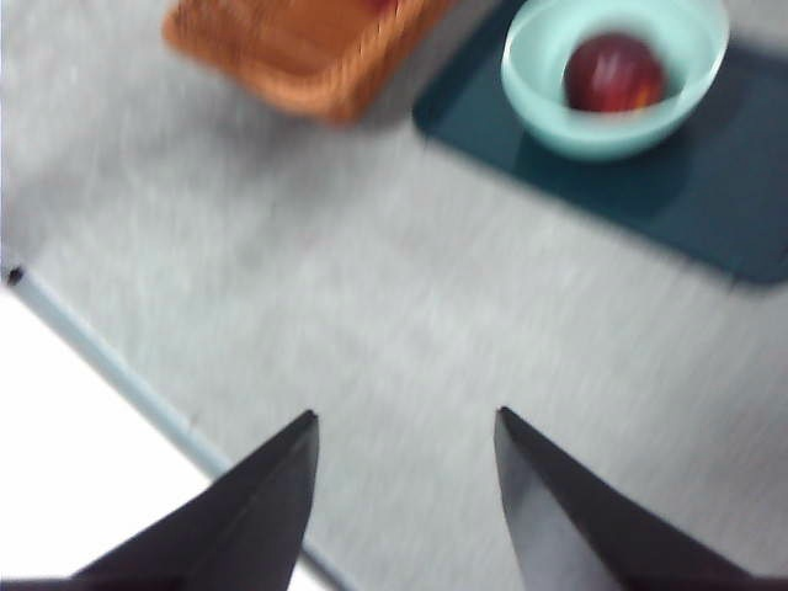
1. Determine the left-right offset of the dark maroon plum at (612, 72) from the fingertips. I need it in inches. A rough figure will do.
5in to the right
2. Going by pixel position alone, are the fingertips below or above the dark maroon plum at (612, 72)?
below
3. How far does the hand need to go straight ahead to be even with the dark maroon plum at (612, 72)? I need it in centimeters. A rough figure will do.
25cm
